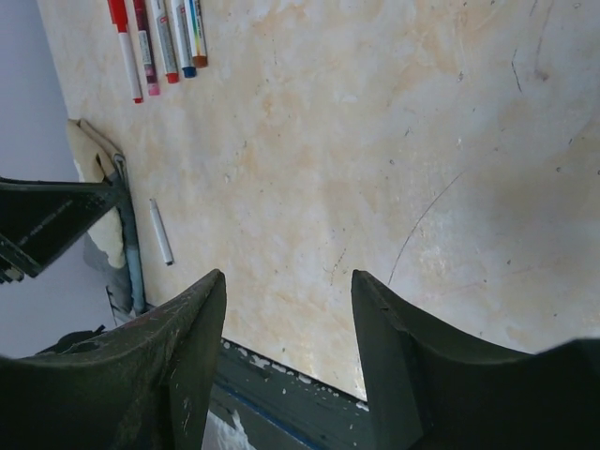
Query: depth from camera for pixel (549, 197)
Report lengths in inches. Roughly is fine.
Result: 5 inches.
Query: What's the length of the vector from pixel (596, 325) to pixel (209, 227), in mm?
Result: 300 millimeters.
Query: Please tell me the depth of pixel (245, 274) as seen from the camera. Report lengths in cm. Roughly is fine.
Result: 33 centimeters.
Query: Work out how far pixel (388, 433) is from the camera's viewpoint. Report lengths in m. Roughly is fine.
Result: 0.09 meters.
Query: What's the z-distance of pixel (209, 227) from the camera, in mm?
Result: 357 millimeters.
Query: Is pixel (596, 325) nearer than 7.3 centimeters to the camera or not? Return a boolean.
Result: False
